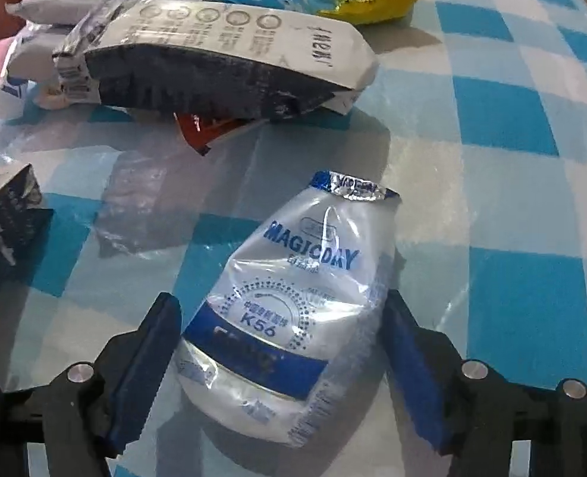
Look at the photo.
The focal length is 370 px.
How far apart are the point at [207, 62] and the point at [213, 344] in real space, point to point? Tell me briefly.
100 millimetres
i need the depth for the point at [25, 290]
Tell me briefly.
150 millimetres or so.
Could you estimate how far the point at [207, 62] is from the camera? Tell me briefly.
About 124 millimetres.
